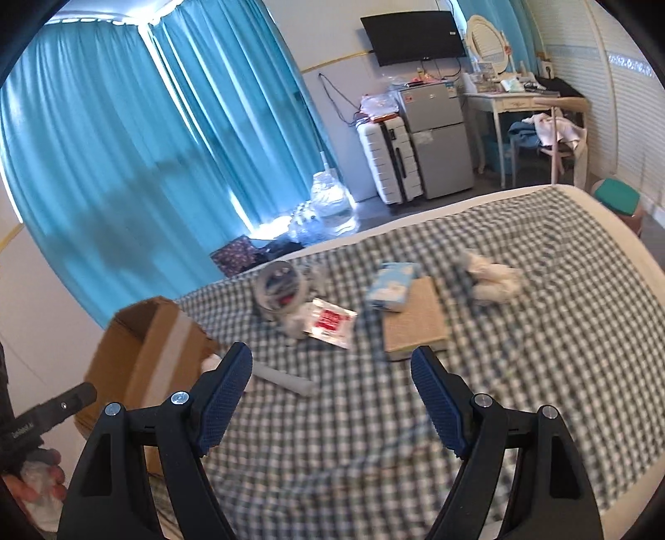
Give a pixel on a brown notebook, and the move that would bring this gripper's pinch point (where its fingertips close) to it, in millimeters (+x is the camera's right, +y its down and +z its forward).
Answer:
(415, 327), offset (101, 21, 168)

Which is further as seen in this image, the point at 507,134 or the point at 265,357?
the point at 507,134

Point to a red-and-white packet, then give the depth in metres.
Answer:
[330, 322], 0.366 metres

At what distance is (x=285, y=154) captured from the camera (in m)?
1.845

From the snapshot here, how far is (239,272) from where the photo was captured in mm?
1654

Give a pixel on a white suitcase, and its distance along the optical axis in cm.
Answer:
(390, 158), 147.5 cm

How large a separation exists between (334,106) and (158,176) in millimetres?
1288

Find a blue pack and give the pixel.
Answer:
(392, 286)

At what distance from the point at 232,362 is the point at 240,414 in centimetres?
30.5

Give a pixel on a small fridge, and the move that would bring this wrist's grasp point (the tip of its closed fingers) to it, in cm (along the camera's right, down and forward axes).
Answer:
[437,138], offset (67.5, -94.3, 123.4)

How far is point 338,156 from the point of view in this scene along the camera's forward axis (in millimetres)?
1812

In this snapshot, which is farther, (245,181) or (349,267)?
(245,181)

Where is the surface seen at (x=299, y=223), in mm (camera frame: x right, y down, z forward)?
(-210, -373, 1656)

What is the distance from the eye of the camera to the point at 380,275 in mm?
353

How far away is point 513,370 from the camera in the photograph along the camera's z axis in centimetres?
23.5

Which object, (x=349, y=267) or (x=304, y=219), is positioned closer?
(x=349, y=267)

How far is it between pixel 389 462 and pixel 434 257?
0.965ft

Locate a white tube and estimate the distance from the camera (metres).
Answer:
[286,379], 0.341 metres

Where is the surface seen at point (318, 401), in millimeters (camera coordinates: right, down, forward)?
(-17, 158, 308)

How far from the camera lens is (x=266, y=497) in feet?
0.733

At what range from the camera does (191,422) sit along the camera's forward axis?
0.205 ft

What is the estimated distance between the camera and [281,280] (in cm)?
42.3

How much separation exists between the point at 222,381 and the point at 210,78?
7.202ft
